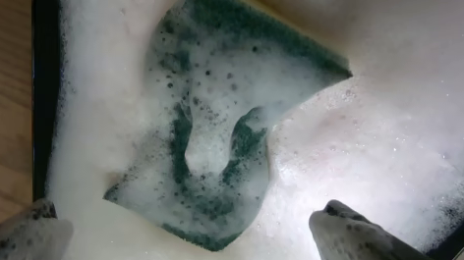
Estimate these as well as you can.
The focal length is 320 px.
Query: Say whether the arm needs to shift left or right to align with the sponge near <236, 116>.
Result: Right.
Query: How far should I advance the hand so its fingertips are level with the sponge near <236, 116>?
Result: 4.8 cm.
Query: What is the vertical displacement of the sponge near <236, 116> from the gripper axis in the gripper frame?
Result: Up 0.9 cm.
